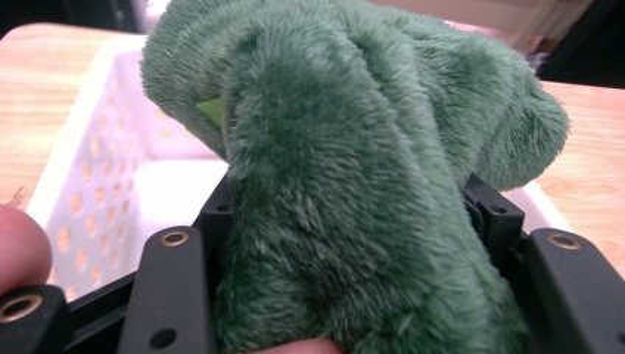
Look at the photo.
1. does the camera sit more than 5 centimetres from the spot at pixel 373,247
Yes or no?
Yes
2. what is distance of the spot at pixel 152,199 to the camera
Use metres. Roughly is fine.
0.20
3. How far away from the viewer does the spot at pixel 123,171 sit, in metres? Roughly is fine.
0.17
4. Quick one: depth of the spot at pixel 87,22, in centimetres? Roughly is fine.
104
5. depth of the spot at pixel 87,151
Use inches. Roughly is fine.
5
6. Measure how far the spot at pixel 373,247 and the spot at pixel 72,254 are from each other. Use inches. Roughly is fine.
5
